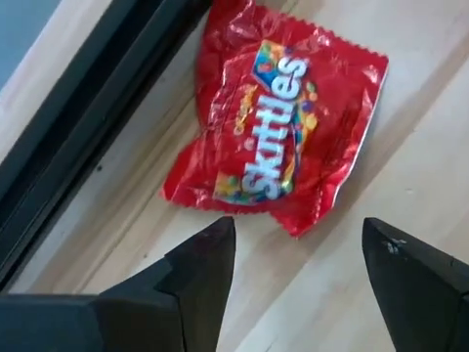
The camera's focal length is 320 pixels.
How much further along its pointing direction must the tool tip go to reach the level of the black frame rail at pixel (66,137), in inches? Roughly 0.6 in ahead of the tips.
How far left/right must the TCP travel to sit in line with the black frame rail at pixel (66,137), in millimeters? It comes to 84 mm left.
